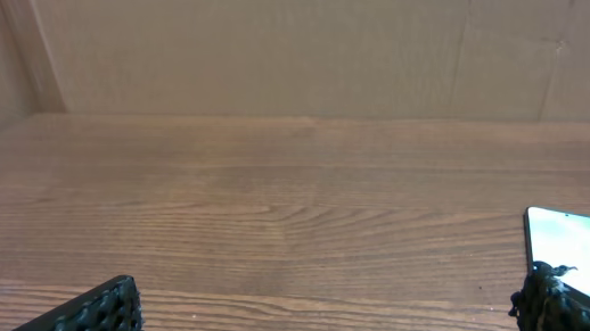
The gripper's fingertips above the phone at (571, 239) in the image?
no

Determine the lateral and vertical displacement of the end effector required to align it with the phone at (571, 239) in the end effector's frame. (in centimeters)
right 23.4 centimeters / down 14.1 centimeters

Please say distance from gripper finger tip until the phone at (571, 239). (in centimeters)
about 34.2 centimeters

